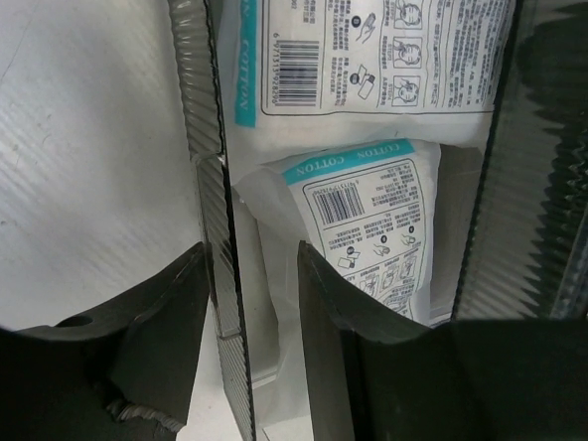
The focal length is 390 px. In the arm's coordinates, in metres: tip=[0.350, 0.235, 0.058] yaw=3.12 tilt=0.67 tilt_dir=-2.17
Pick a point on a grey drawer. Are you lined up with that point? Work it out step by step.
Grey drawer: at (196, 83)
Where the gripper would land if lowered vertically: (223, 217)
Offset right in the picture ≈ -0.014 m
Offset up in the picture ≈ 0.061 m
Picture right, in the arm's axes = (cos(yaw), sin(yaw)) = (cos(3.12), sin(3.12)) = (-1.000, 0.022)
Picture up, in the arm's axes = (-sin(yaw), cos(yaw)) = (-0.022, -1.000)
Move = offset right * picture right + offset up * picture up = -0.014 * (-1.000, 0.022) + 0.061 * (-0.022, -1.000) = (0.013, -0.061) m
Goal = tip + move = (0.350, 0.235) + (0.013, -0.061) = (0.363, 0.174) m
Length of the move = sqrt(0.013^2 + (-0.061)^2) = 0.062 m
Lined up (within 0.02 m)? 0.062 >= 0.02, so no
